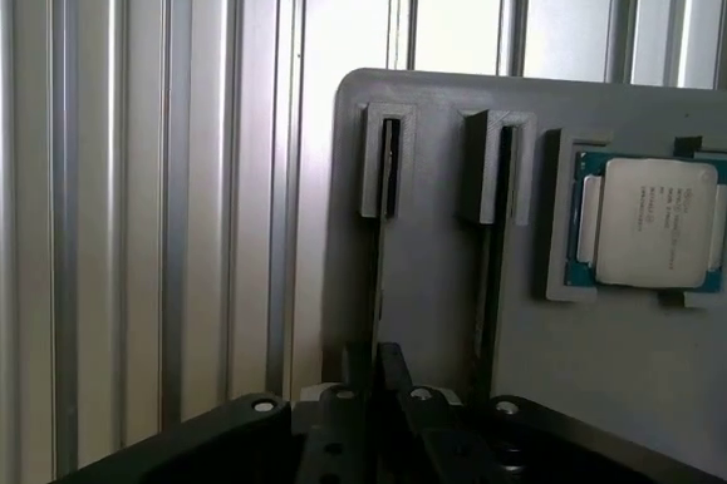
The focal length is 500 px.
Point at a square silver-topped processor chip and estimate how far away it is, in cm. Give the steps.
Pixel: (649, 221)
Endpoints: (652, 287), (664, 160)
Span in pixels = sqrt((664 - 652)^2 + (287 - 160)^2) = 128 px
True span: about 4.3 cm
Distance from the camera = focal length * true span / span in pixels = 500 * 4.3 / 128 = 16.8 cm
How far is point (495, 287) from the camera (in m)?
0.165
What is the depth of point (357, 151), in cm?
17.4
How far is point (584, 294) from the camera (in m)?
0.167
